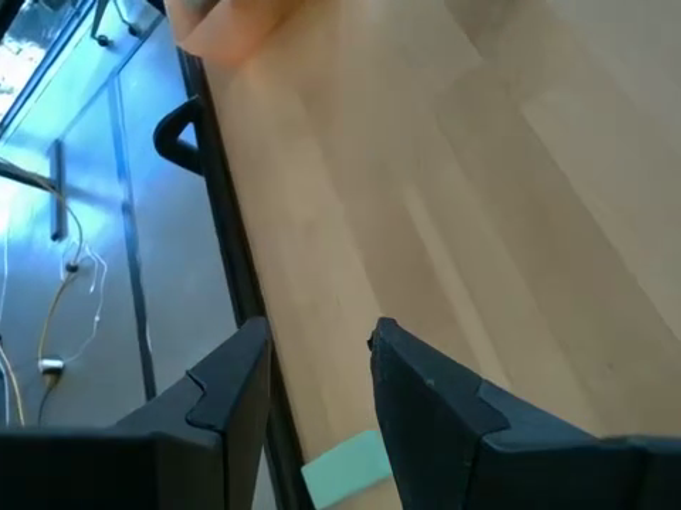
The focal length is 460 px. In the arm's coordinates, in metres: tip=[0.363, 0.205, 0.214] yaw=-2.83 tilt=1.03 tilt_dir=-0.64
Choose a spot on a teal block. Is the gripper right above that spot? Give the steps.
Teal block: pixel (349, 465)
Where the gripper would land: (567, 410)
Gap right in the picture ~ -0.133 m
Gap up in the picture ~ -0.027 m
Picture right, in the arm's axes = (cos(yaw), sin(yaw)) = (cos(-2.83), sin(-2.83)) = (-0.952, -0.307)
Picture up, in the arm's axes = (-sin(yaw), cos(yaw)) = (0.307, -0.952)
Move = gap right * picture right + gap up * picture up = -0.133 * (-0.952, -0.307) + (-0.027) * (0.307, -0.952) = (0.118, 0.067) m
Goal = tip + move = (0.363, 0.205) + (0.118, 0.067) = (0.481, 0.272) m
Distance to move = sqrt(0.118**2 + 0.067**2) = 0.136 m
Lined up (within 0.02 m)? 0.136 >= 0.02, so no
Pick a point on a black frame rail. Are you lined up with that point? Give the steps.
Black frame rail: pixel (226, 242)
Where the gripper would land: (567, 410)
Gap right in the picture ~ -0.239 m
Gap up in the picture ~ 0.166 m
Picture right, in the arm's axes = (cos(yaw), sin(yaw)) = (cos(-2.83), sin(-2.83)) = (-0.952, -0.307)
Picture up, in the arm's axes = (-sin(yaw), cos(yaw)) = (0.307, -0.952)
Move = gap right * picture right + gap up * picture up = -0.239 * (-0.952, -0.307) + 0.166 * (0.307, -0.952) = (0.278, -0.085) m
Goal = tip + move = (0.363, 0.205) + (0.278, -0.085) = (0.641, 0.120) m
Distance to move = sqrt(0.278**2 + (-0.085)**2) = 0.291 m
Lined up (within 0.02 m)? 0.291 >= 0.02, so no
